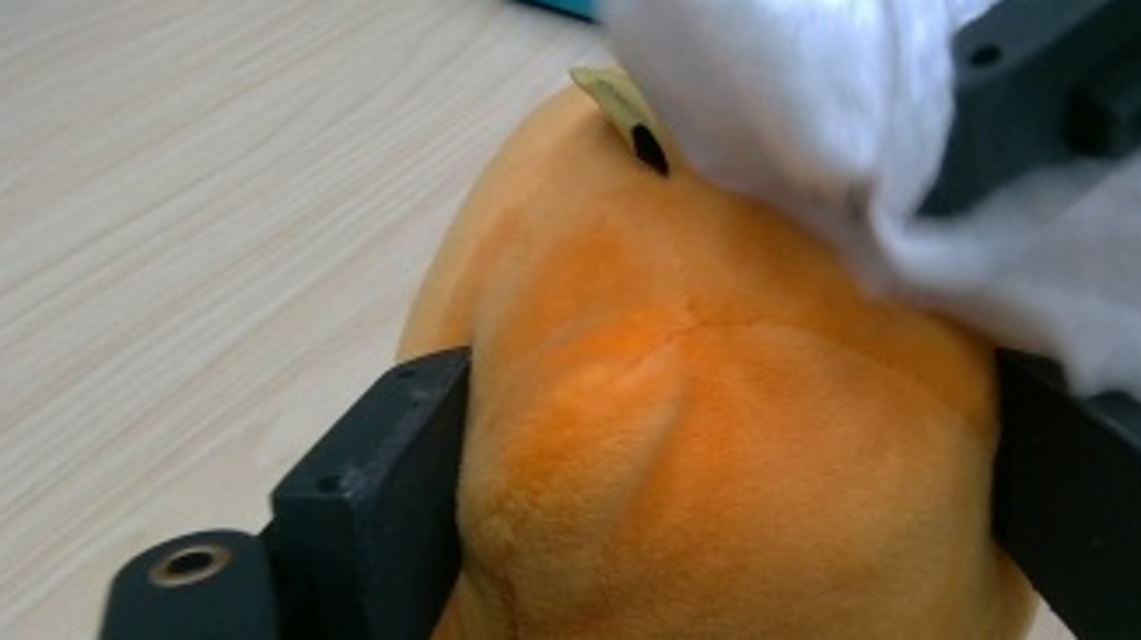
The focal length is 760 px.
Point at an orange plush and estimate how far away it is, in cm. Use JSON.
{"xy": [743, 596], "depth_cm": 7.1}
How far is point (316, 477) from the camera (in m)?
0.068
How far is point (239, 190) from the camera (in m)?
0.274
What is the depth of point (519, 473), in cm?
7.0
